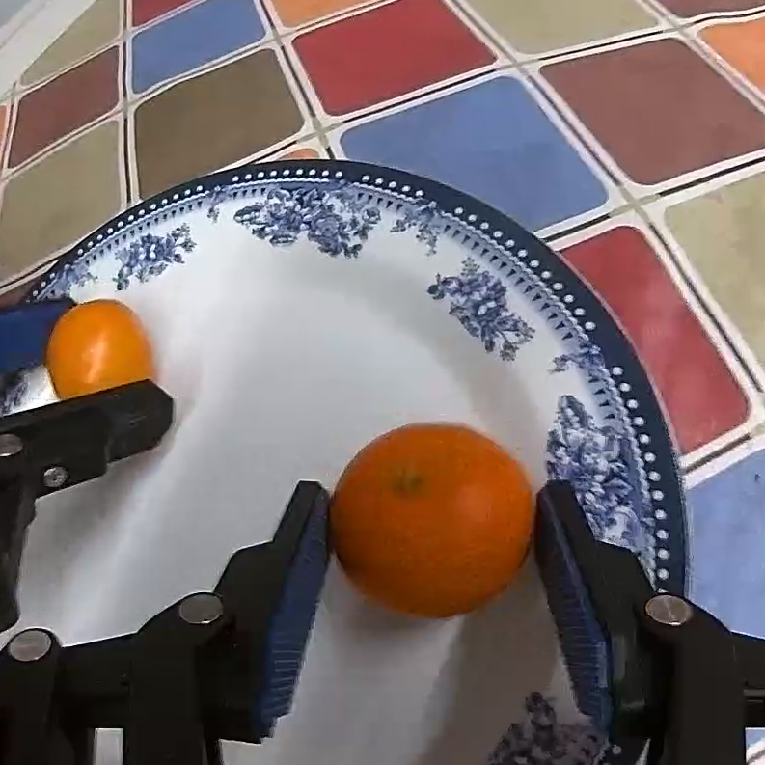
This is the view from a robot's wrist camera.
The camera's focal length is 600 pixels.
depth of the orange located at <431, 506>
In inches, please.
About 4 inches
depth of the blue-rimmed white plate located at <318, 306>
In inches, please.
About 6 inches
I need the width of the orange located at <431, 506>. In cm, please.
About 4 centimetres
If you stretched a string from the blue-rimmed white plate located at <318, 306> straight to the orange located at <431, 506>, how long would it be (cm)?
About 8 centimetres
